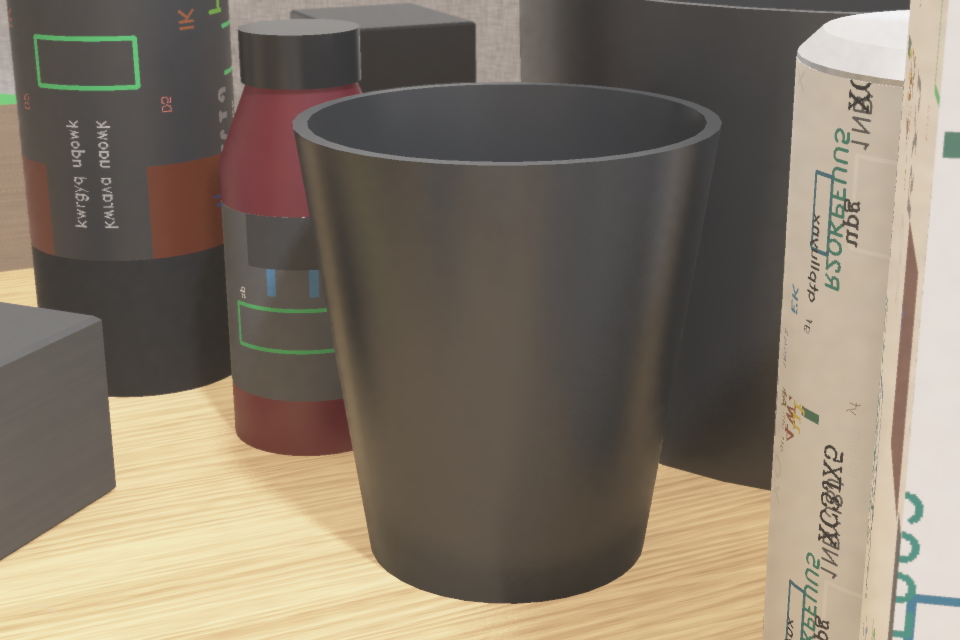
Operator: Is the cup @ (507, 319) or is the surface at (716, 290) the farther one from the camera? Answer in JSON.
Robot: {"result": "surface at (716, 290)"}
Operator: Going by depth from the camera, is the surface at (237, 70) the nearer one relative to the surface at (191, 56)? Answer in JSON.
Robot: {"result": false}
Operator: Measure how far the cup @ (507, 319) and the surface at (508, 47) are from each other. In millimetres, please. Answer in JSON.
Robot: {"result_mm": 3809}
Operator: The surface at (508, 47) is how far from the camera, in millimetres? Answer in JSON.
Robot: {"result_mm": 4035}
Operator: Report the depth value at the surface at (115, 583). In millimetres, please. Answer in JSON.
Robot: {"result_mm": 332}
